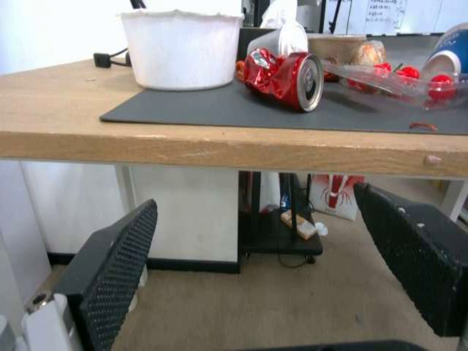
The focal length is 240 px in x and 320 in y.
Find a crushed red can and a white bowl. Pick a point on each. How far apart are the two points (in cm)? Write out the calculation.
Crushed red can: pixel (285, 78), depth ≈ 29.8 cm
White bowl: pixel (181, 48), depth ≈ 35.7 cm
Difference in the image plane ≈ 15.5 cm
Depth difference = 35.7 - 29.8 = 5.9 cm
Straight-line distance = √(difference in the image plane² + depth difference²) = √(15.5² + 5.9²) = 16.6 cm
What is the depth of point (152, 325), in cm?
92.5
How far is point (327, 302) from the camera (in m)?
1.02
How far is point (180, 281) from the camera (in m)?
1.09
